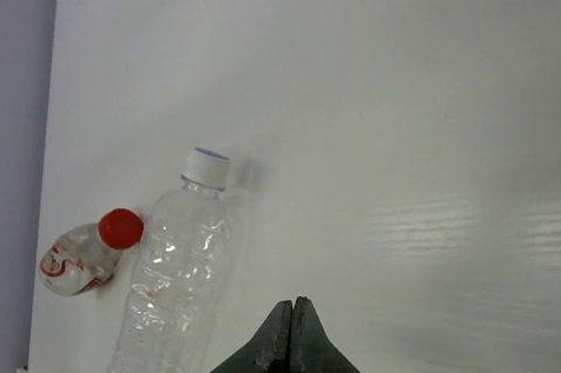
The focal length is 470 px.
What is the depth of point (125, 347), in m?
0.368
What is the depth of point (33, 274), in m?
0.775
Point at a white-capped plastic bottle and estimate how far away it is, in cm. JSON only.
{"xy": [183, 264], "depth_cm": 36.9}
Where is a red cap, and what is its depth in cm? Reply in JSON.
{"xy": [119, 228], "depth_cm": 45.2}
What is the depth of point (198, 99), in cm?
40.7
